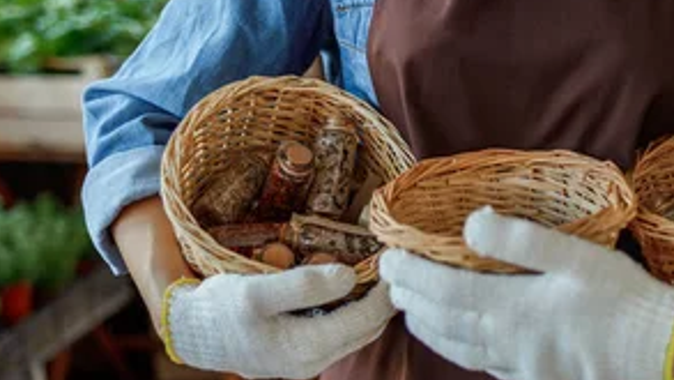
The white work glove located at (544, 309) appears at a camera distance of 1.5m.
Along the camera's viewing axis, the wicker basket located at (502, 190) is 1.6m out.
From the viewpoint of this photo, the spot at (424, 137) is 1.6m away.
